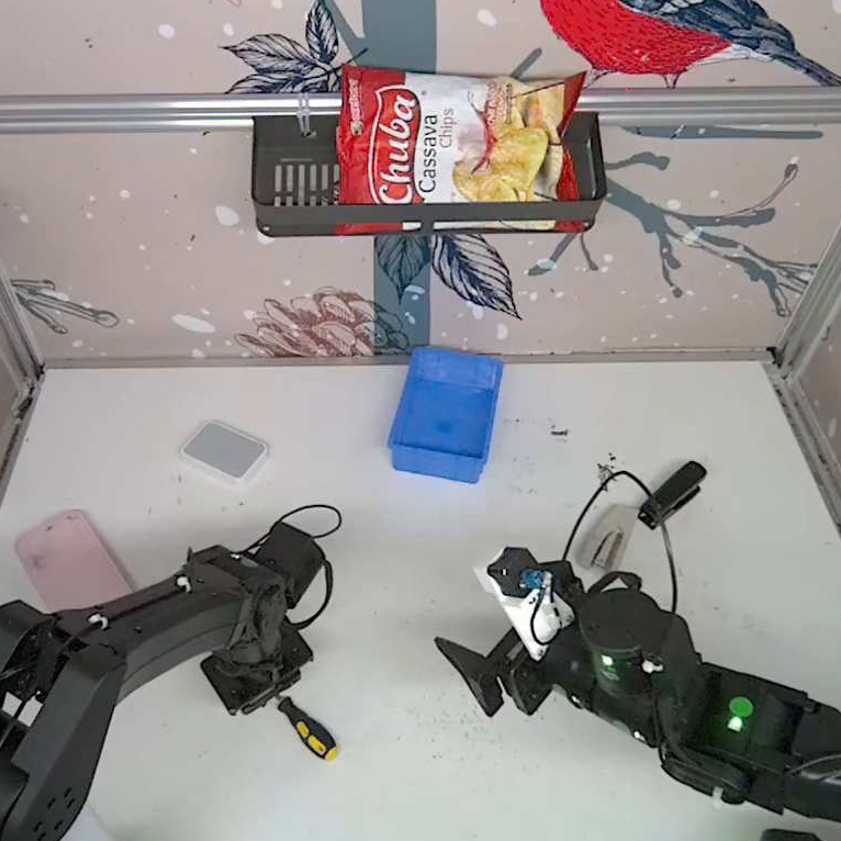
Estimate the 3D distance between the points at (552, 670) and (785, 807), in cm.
18.1
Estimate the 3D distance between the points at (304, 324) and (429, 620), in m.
0.505
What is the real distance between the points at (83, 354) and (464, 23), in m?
0.743
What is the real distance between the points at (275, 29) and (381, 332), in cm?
47.8
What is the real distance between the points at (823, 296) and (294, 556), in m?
0.900
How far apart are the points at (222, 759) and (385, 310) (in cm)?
67.4
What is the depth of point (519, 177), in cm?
89.5
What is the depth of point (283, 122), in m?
0.922
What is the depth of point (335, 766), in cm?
85.4
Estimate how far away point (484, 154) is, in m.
0.893
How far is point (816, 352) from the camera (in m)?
1.221
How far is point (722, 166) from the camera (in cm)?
103.6
